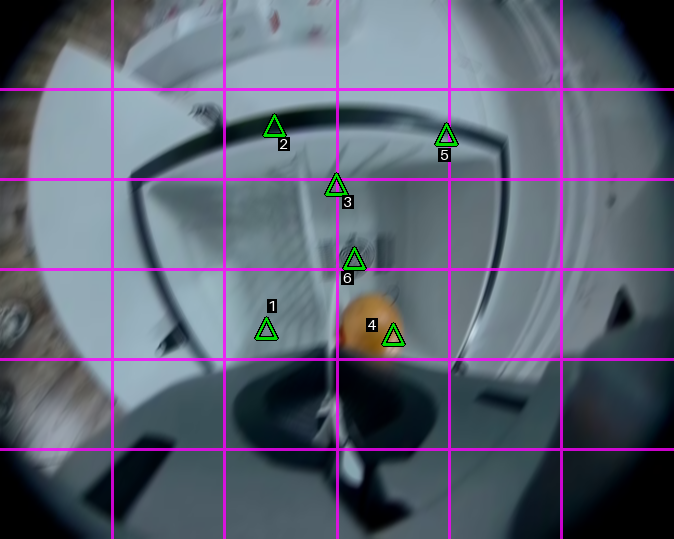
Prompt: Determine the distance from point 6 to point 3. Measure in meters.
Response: Between point 6 and point 3, the distance is 0.162 m.

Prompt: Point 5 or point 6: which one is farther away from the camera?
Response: Comparing how far point 5 and point 6 are from the camera, the farther is point 6.

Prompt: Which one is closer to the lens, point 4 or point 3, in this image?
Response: Comparing point 4 and point 3, the smaller distance from the camera belongs to point 4.

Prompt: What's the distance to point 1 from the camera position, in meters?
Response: The scene depth at point 1 is 0.391 m.

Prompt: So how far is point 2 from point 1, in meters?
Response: Between point 2 and point 1, the distance is 0.420 m.

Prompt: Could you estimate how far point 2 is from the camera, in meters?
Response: The image puts point 2 at a depth of 0.101 m.

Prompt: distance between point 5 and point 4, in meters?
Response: The Euclidean distance from point 5 to point 4 measures 0.203 m.

